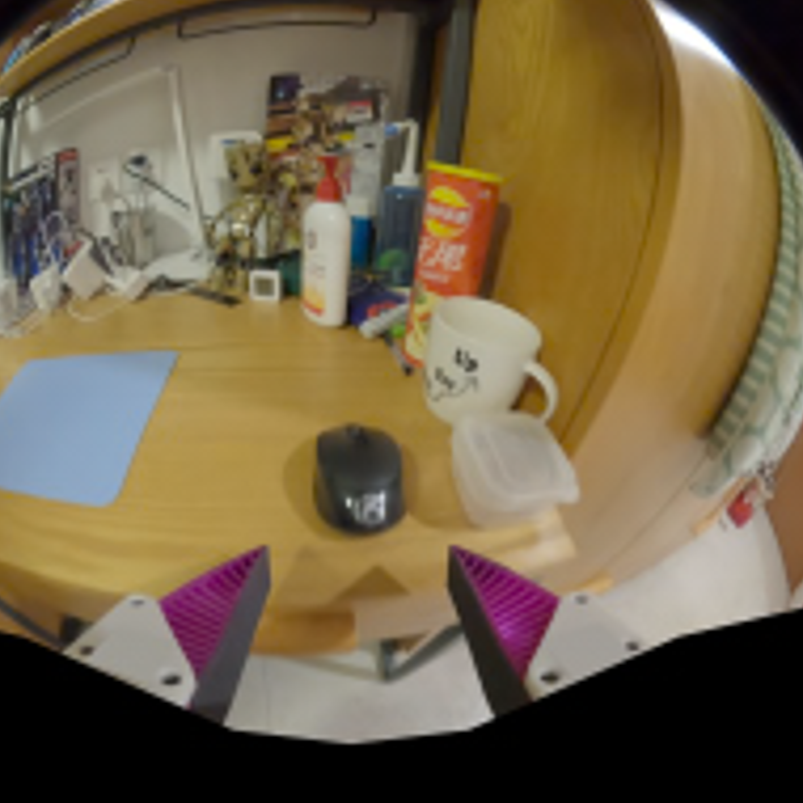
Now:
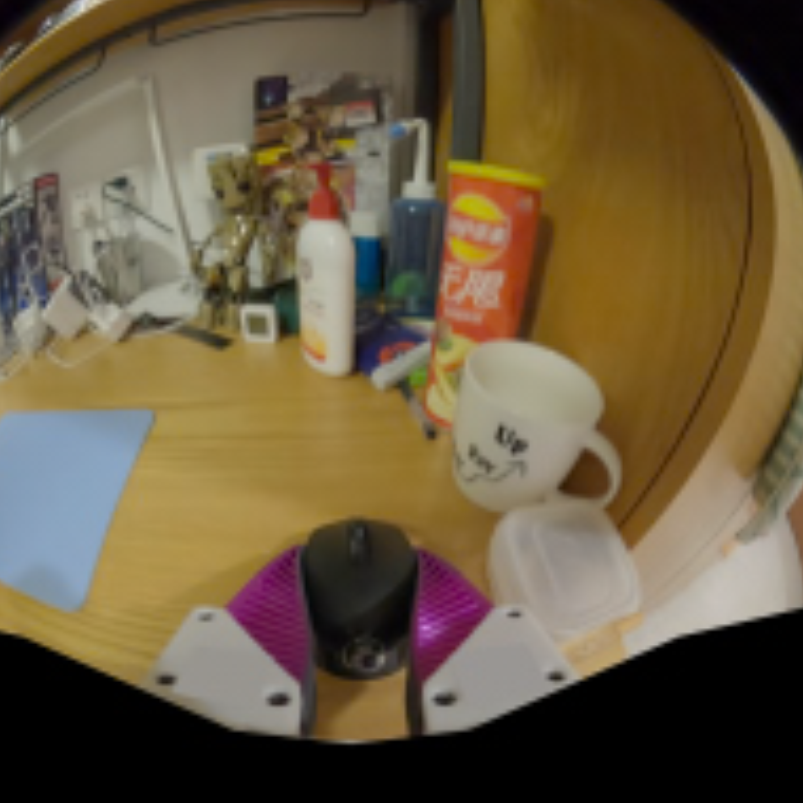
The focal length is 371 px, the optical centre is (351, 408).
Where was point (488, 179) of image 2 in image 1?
[456, 175]
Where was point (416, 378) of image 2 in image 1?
[397, 330]
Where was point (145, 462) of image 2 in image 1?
[172, 389]
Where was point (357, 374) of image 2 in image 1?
[348, 326]
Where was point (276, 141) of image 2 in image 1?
[285, 131]
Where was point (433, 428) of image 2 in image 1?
[409, 367]
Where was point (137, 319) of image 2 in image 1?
[153, 280]
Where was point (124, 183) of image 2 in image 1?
[142, 161]
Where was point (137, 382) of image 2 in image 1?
[158, 331]
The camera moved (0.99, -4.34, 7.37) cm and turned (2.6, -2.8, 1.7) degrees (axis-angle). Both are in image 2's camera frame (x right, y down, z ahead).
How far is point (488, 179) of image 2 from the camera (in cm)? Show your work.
Match in image 1: (456, 175)
Lens distortion: too large to triangulate
Depth by eye ≈ 18.3 cm
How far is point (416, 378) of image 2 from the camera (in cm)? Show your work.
Match in image 1: (397, 330)
Lens distortion: small
Corrected for the turn = (397, 330) rotated by (-2.6, 2.8, -1.7) degrees = (413, 345)
Parallax in y = 345 − 378 = -33 px
Pixels from centre = 345 − 408 = -63 px
Depth = (focal length × move down − pixels from centre × move ahead) ÷ parallax = (371 × (-4.34) − (-63) × 7.37) ÷ (-33) = (-1610.14 − (-464.31)) ÷ (-33) = -1145.83 ÷ (-33) = 34.7 cm
